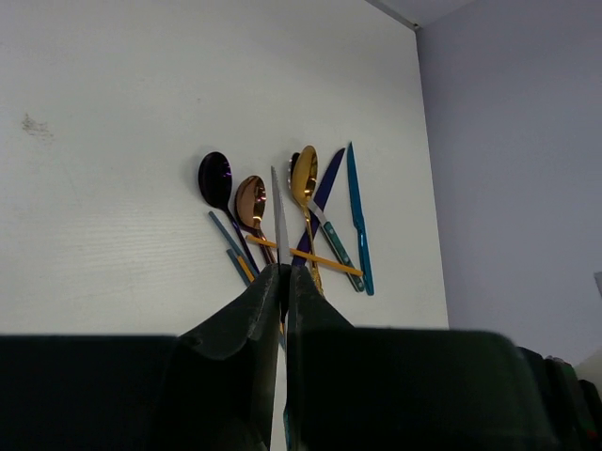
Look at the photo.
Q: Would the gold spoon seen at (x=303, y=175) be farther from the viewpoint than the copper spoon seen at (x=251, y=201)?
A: yes
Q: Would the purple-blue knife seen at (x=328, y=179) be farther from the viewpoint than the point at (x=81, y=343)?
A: yes
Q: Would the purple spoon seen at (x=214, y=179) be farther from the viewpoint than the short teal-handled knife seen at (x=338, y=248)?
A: no
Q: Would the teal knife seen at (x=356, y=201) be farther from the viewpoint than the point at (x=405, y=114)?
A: no
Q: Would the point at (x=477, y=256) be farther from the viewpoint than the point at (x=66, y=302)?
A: yes
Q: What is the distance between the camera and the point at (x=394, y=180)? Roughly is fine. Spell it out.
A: twenty-three inches
